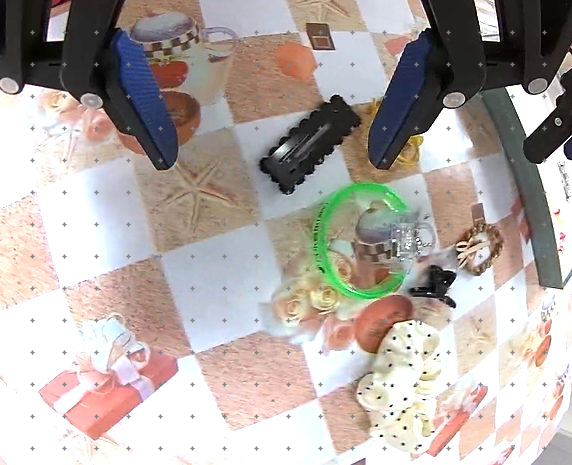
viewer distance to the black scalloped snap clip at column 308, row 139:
19.9 centimetres.
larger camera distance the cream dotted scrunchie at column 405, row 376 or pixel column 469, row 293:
Pixel column 469, row 293.
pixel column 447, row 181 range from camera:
24.1 centimetres.
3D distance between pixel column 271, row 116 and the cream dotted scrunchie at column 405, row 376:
19.0 centimetres.
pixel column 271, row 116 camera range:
19.7 centimetres.
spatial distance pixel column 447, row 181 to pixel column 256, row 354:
20.3 centimetres.
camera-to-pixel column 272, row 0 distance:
19.5 centimetres.
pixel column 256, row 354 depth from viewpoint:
19.0 centimetres.
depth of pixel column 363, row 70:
22.0 centimetres.
